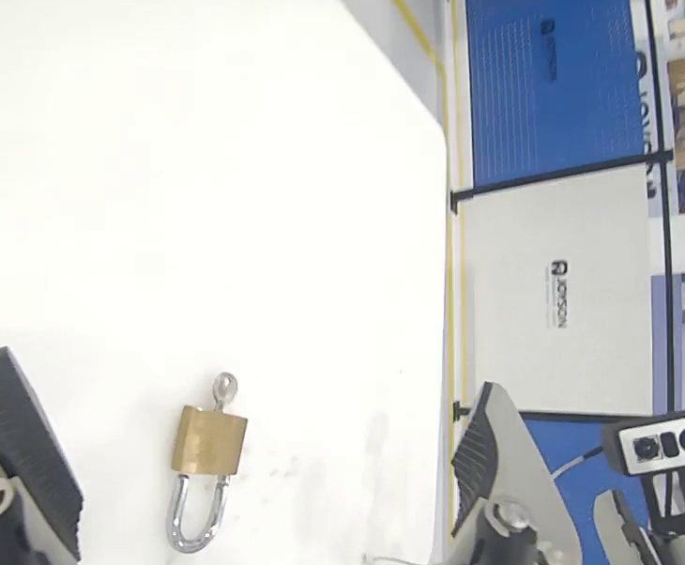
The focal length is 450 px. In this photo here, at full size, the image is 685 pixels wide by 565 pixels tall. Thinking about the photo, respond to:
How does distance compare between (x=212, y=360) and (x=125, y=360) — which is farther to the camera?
(x=212, y=360)

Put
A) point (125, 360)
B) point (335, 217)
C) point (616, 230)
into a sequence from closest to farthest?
point (125, 360)
point (335, 217)
point (616, 230)

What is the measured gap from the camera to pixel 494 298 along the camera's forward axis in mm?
3092

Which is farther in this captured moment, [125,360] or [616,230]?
[616,230]

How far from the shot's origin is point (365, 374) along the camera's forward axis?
415 millimetres

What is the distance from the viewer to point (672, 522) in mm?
274

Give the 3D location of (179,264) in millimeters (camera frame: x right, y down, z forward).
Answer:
(-83, -10, 226)

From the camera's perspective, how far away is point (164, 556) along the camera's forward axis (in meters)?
0.20

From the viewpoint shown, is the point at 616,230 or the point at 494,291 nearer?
the point at 616,230

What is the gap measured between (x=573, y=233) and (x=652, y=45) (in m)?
1.07

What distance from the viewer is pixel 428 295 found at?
58.2 centimetres

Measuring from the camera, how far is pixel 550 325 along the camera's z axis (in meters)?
2.90

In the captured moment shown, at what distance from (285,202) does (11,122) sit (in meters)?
0.18

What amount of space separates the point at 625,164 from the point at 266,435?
3114mm

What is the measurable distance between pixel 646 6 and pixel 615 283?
1551 millimetres

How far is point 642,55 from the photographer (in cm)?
286.7

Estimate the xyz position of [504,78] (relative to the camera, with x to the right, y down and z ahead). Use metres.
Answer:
(1.000, -1.264, 3.217)

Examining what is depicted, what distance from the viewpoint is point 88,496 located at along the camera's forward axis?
0.17 m

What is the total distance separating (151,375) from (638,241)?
308.5cm

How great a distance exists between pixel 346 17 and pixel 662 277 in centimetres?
285.6

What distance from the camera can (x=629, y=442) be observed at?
293mm

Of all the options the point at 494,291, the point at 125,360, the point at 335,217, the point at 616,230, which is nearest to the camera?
the point at 125,360

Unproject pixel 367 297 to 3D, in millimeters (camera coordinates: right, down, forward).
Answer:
(22, 15, 425)
